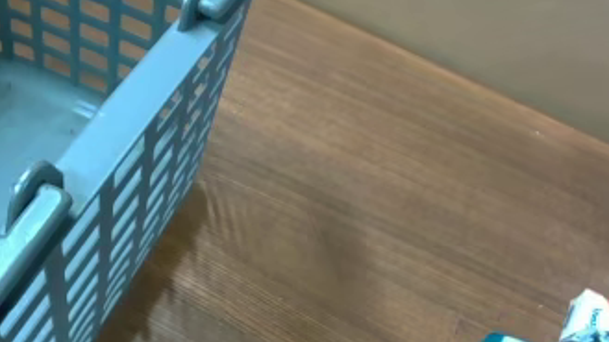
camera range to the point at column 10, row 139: 46 centimetres.
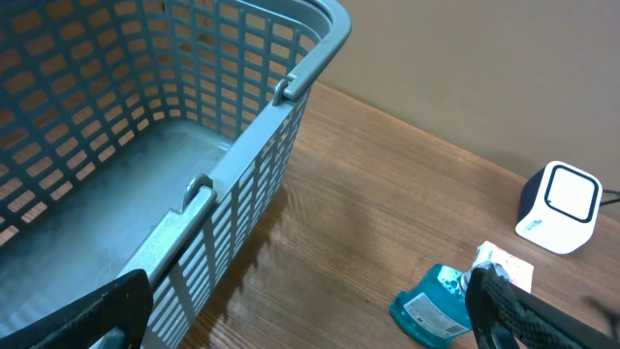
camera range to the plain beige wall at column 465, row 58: 54 centimetres.
